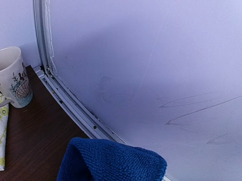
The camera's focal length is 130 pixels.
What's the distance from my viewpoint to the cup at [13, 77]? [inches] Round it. 8 in
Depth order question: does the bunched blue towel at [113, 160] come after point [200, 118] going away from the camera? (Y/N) N
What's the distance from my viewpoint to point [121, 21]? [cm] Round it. 16 cm
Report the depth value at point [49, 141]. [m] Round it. 0.24 m
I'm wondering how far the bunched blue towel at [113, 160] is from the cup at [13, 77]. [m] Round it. 0.26 m
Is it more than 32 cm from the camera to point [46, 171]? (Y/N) N
